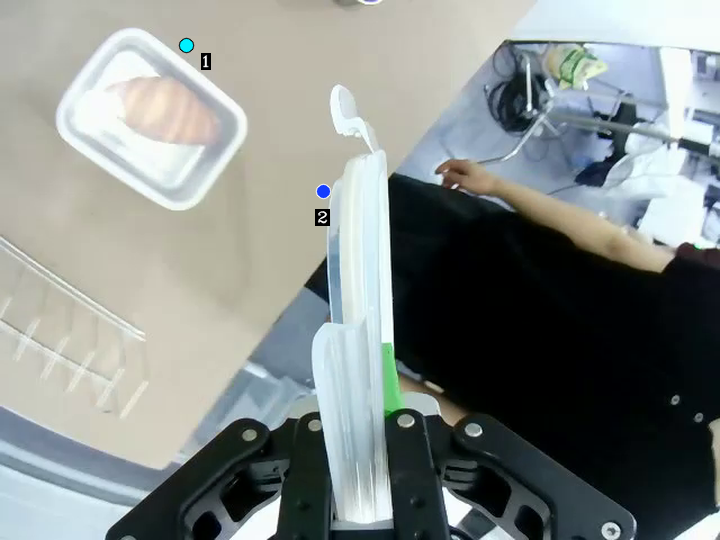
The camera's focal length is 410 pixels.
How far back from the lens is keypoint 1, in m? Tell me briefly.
The z-distance from the camera to keypoint 1 is 0.39 metres.
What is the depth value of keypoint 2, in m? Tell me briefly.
Seen from the camera, keypoint 2 lies at a depth of 0.57 metres.
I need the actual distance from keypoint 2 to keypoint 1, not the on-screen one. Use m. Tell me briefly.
The actual distance between keypoint 2 and keypoint 1 is close to 0.27 metres.
